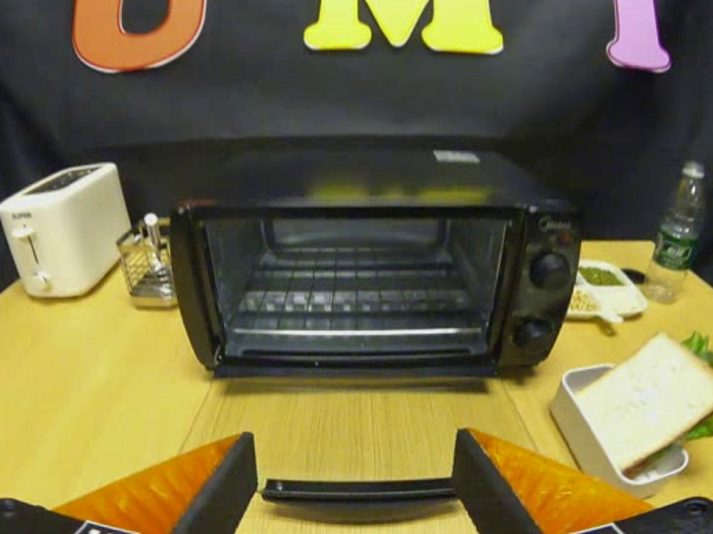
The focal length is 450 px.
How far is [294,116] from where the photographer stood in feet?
2.204

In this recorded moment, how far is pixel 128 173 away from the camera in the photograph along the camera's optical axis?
2.275 feet

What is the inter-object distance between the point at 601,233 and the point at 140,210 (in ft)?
2.875

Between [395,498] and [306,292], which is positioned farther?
[306,292]

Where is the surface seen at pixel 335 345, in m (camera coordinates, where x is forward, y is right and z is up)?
(0.385, -0.018, -0.079)

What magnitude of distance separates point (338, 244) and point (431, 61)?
1.279ft

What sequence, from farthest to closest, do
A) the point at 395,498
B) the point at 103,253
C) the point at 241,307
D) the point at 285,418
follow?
the point at 103,253, the point at 241,307, the point at 285,418, the point at 395,498

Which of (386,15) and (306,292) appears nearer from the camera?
(306,292)

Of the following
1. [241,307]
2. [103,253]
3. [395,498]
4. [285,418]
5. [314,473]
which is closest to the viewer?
[395,498]

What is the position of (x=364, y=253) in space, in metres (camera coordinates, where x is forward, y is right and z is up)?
(0.526, 0.010, 0.018)

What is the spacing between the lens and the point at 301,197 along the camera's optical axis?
0.313 m

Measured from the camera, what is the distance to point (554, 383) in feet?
1.215

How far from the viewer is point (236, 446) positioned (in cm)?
13.0

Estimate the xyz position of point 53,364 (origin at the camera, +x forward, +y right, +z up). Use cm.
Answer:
(38.2, -32.5, -12.1)

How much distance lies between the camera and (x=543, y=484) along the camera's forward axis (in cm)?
9.9

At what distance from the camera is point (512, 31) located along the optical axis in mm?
622

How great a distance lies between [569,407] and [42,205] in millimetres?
605

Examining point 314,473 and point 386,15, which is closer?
point 314,473

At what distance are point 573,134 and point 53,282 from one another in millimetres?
861

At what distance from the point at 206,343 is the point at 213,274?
7.2 cm

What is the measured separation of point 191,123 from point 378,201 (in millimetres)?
511

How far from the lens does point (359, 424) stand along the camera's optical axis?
342 mm

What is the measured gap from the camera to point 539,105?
0.664 m
